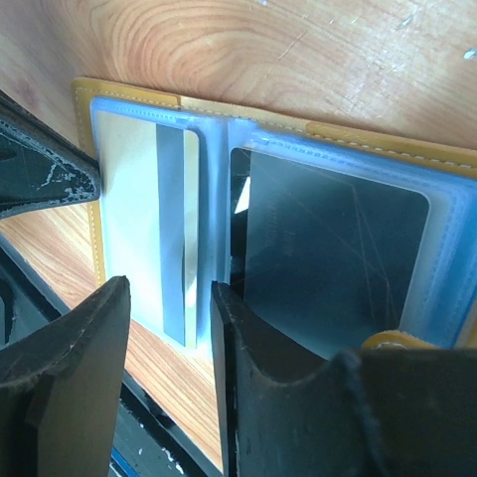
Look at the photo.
Operator: Which way must you shift to be aligned with the card holder near (469, 201): left or right?
Robot: Right.
Operator: In this picture, how far from the camera is the card holder near (469, 201)?
Robot: 0.089 m.
